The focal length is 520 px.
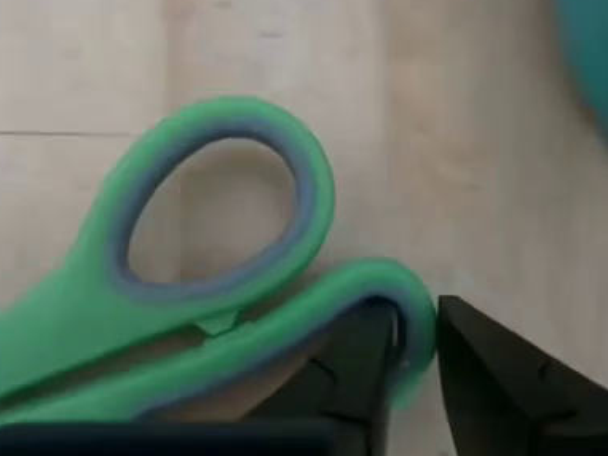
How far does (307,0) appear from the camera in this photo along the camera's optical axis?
125 mm

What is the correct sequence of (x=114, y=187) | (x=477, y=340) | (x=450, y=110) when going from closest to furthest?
1. (x=477, y=340)
2. (x=114, y=187)
3. (x=450, y=110)

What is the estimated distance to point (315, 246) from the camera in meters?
0.104

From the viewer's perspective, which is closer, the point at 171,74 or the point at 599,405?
the point at 599,405

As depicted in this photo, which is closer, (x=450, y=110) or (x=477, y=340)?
(x=477, y=340)

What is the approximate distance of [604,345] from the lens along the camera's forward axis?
0.119m

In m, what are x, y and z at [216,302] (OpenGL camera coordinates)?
(-0.016, -0.014, -0.101)

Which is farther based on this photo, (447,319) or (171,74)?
(171,74)

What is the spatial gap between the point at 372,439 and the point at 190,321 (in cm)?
5.0

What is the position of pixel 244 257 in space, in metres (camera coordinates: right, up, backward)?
(-0.012, -0.006, -0.113)

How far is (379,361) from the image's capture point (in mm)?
74

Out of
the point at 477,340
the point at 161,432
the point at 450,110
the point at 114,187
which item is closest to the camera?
the point at 161,432

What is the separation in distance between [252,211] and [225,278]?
19mm

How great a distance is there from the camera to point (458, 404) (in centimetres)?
8.6

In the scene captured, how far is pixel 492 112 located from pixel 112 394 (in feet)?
0.345

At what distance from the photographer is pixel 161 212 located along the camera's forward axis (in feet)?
0.370

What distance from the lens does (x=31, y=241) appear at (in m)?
0.109

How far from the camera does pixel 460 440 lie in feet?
0.281

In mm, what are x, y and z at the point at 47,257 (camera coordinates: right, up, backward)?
(-51, -6, -109)

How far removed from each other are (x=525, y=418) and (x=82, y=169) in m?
0.096

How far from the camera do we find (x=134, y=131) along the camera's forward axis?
115mm

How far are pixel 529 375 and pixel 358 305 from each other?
4.2 centimetres

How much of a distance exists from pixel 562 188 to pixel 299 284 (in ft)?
0.233
